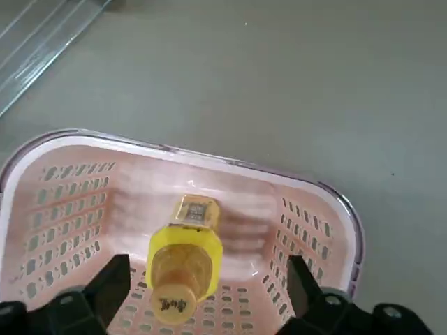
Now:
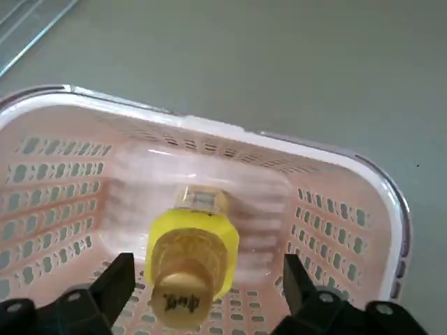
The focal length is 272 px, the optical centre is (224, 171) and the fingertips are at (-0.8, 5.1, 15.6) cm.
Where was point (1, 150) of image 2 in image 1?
[28, 181]
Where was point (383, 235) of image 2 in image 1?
[342, 246]
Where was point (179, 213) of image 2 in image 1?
[172, 230]
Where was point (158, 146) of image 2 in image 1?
[157, 161]
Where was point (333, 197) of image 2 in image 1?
[307, 210]
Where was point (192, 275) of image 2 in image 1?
[182, 283]
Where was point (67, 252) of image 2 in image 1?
[79, 257]
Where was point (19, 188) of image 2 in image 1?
[41, 208]
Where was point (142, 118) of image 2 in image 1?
[140, 154]
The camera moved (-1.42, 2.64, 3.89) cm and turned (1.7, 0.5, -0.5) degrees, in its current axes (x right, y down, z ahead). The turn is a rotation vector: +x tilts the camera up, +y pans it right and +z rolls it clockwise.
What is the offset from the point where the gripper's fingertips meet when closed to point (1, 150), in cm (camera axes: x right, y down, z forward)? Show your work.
In image 1: (28, 181)
Lens distortion: small
Corrected for the turn = (28, 181) rotated by (-1.7, -0.5, 0.5) degrees = (24, 187)
Parallax in y = 187 − 150 = 37 px
Pixels from centre = 187 − 171 = 16 px
Depth = (focal length × move down − pixels from centre × move ahead) / parallax = (272 × 2.64 − 16 × 3.89) / 37 = (718.08 − 62.24) / 37 = 655.84 / 37 = 17.7 cm
Right of the camera ≈ -14.7 cm
Down from the camera ≈ -1.4 cm
Offset = (right, down, depth) − fingertips = (-14.7, -1.4, 17.7) − (-0.8, 5.1, 15.6) = (-13.9, -6.5, 2.1) cm
Between the fingers? no
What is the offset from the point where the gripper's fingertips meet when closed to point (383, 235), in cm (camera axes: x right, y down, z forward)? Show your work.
In image 1: (342, 246)
Lens distortion: small
Corrected for the turn = (342, 246) rotated by (-1.7, -0.5, 0.5) degrees = (340, 255)
Parallax in x = 340 − 383 = -43 px
Pixels from centre = 340 − 224 = 116 px
Depth = (focal length × move right − pixels from centre × move ahead) / parallax = (272 × (-1.42) − 116 × 3.89) / (-43) = (-386.24 − 451.24) / (-43) = -837.48 / (-43) = 19.5 cm
Right of the camera ≈ 11.5 cm
Down from the camera ≈ 4.7 cm
Offset = (right, down, depth) − fingertips = (11.5, 4.7, 19.5) − (-0.8, 5.1, 15.6) = (12.3, -0.4, 3.9) cm
Between the fingers? no
